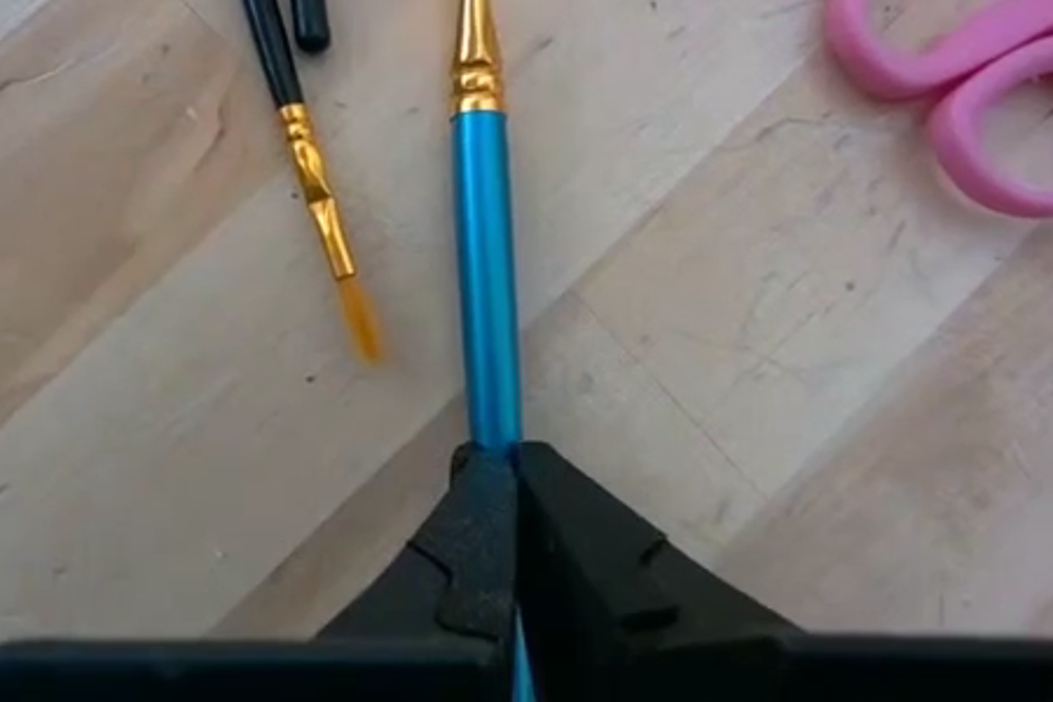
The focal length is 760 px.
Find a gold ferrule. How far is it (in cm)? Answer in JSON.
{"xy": [319, 197], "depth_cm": 10.8}
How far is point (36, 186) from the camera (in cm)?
10.7
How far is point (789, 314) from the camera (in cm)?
11.4
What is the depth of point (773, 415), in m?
0.113
